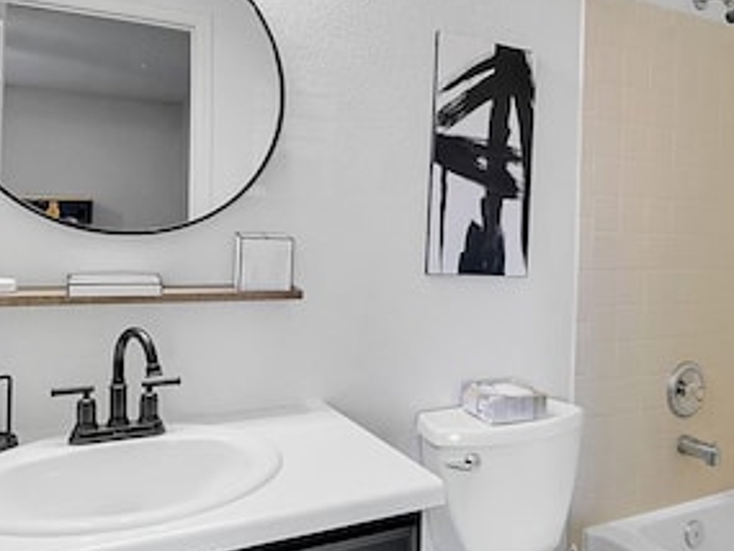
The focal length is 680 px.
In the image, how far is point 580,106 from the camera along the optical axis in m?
1.99

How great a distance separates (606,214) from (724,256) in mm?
572

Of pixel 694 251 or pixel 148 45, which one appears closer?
pixel 148 45

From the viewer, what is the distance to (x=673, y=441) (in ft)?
7.17

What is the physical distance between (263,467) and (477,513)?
2.05ft

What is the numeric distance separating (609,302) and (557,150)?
1.64 feet

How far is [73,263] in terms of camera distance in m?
1.51

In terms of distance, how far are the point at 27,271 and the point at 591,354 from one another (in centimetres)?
150

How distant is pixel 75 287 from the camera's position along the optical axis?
4.79ft

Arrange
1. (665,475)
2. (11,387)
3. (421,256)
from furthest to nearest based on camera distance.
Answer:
(665,475) > (421,256) > (11,387)

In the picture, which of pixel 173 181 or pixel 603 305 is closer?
pixel 173 181

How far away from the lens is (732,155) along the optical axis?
224cm

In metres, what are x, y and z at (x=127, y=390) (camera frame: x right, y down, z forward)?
(-0.49, 0.24, 1.54)

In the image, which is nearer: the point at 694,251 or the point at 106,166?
the point at 106,166

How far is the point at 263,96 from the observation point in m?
1.62

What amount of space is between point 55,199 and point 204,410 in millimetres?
550

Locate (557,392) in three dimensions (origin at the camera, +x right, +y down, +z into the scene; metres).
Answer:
(0.59, 0.35, 2.03)

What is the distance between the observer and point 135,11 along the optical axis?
1535 mm

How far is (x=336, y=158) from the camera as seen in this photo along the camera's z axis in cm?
171

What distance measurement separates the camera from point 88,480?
139 centimetres

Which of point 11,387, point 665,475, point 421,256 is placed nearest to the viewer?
point 11,387

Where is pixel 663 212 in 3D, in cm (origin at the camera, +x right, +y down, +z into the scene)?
(98, -21, 213)

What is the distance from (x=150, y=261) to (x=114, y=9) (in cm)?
55
